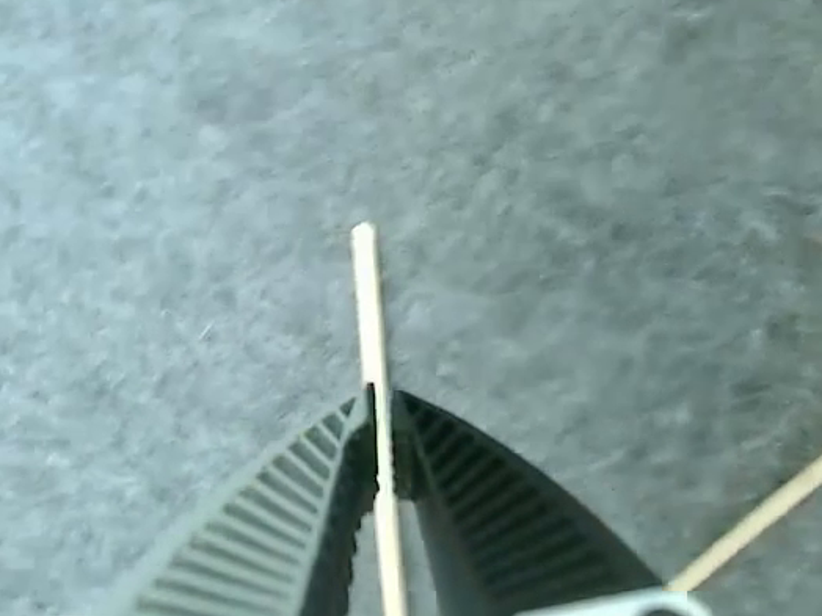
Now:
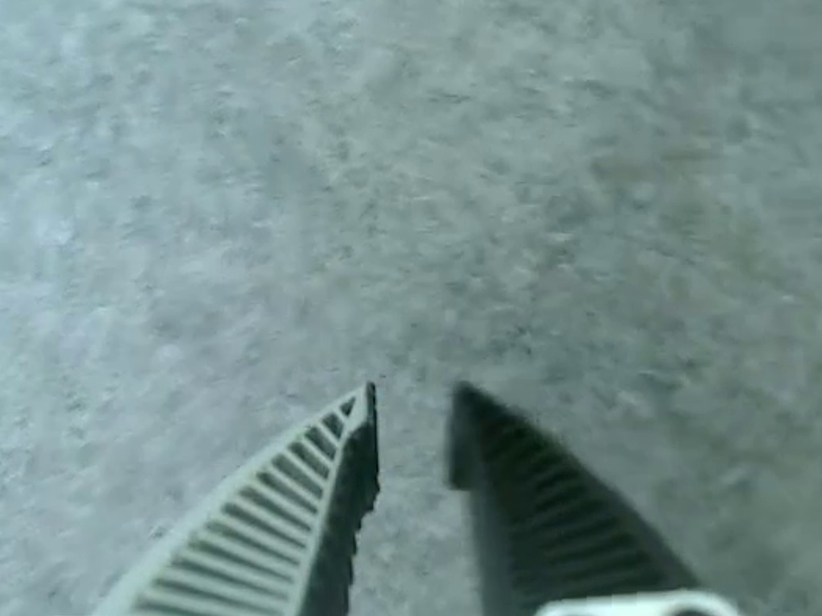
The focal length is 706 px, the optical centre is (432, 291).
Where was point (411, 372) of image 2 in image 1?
[496, 175]
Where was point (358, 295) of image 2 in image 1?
[437, 76]
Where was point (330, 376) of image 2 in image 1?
[400, 175]
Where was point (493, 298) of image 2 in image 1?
[603, 88]
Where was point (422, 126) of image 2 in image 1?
out of view
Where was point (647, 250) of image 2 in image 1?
[806, 32]
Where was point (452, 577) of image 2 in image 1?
[526, 402]
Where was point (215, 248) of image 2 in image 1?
[262, 5]
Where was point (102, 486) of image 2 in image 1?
[143, 285]
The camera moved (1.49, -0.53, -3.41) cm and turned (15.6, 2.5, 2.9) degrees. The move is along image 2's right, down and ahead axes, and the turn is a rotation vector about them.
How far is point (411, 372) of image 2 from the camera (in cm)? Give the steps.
Same point in image 1: (496, 175)
Lens distortion: small
With the camera's turn undone = (496, 175) rotated by (-15.6, -2.5, -2.9) degrees = (463, 366)
Shift in x = 463 - 411 = 52 px
Pixels from centre = 463 - 432 = 31 px
Depth = (focal length * move right - pixels from centre * move ahead) / shift = (706 * 1.49 - 31 * (-3.41)) / 52 = (1051.94 - (-105.71)) / 52 = 1157.65 / 52 = 22.3 cm
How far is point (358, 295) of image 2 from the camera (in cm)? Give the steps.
Same point in image 1: (437, 76)
Lens distortion: small
With the camera's turn undone = (437, 76) rotated by (-15.6, -2.5, -2.9) degrees = (401, 275)
Shift in x = 401 - 358 = 43 px
Pixels from centre = 401 - 432 = -31 px
Depth = (focal length * move right - pixels from centre * move ahead) / shift = (706 * 1.49 - (-31) * (-3.41)) / 43 = (1051.94 - 105.71) / 43 = 946.23 / 43 = 22.0 cm
